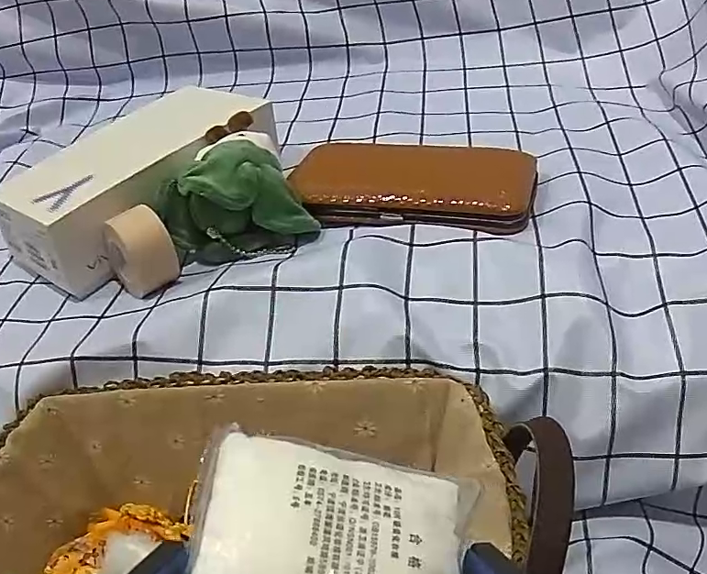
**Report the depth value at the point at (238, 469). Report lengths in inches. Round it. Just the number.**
5

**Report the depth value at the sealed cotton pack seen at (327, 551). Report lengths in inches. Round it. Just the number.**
5

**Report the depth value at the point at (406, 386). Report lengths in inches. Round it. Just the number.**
12

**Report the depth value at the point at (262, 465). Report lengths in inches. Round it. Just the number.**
5

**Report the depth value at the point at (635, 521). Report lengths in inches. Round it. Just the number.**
12

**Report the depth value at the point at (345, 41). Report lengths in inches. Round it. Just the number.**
23

